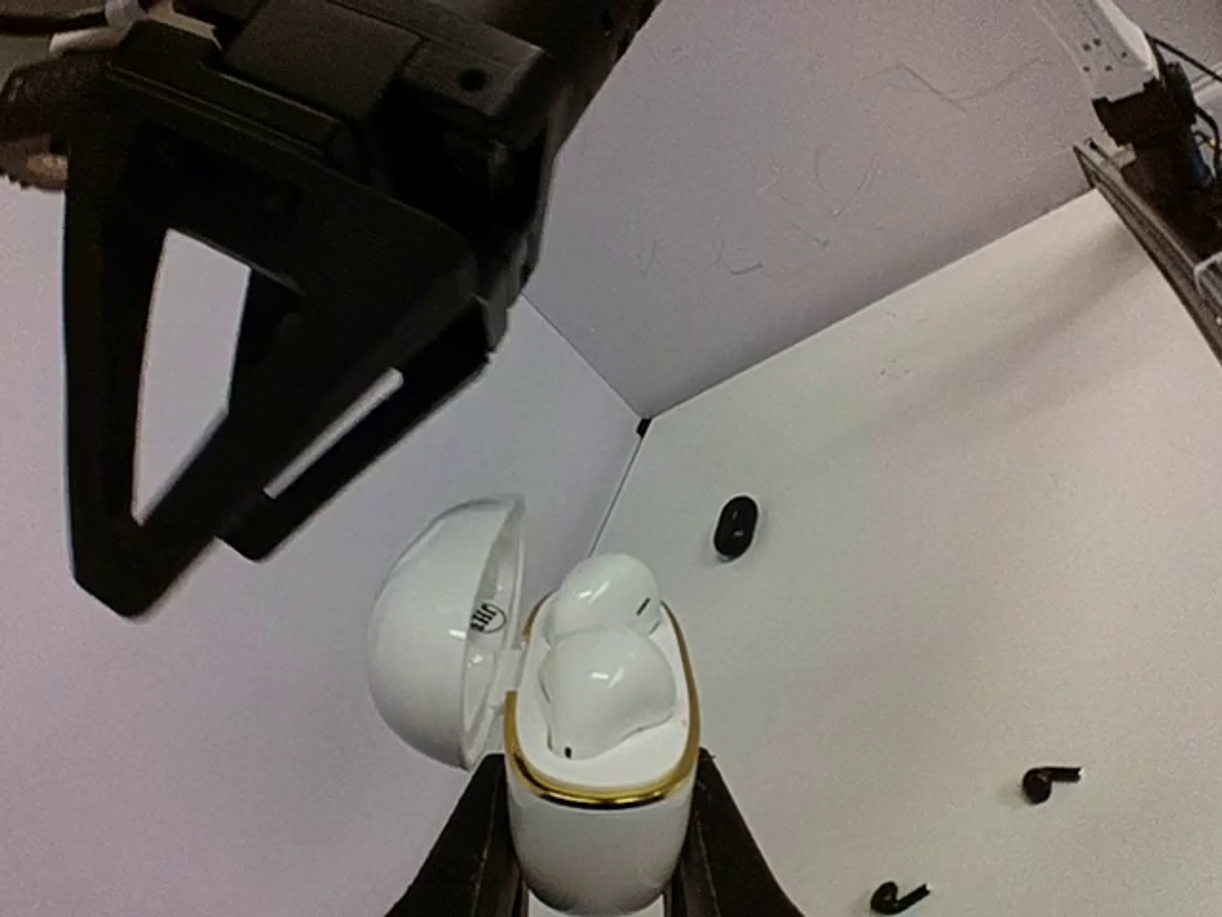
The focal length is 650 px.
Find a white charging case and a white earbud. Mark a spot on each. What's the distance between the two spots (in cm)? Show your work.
White charging case: at (600, 822), depth ≈ 5.9 cm
White earbud: at (608, 679), depth ≈ 6.4 cm
Difference in the image plane ≈ 1.5 cm
Depth difference = 6.4 − 5.9 = 0.5 cm
Distance = √(difference in the image plane² + depth difference²) = √(1.5² + 0.5²) = 1.6 cm
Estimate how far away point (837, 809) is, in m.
0.327
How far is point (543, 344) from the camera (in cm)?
95.3
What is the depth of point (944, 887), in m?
0.243
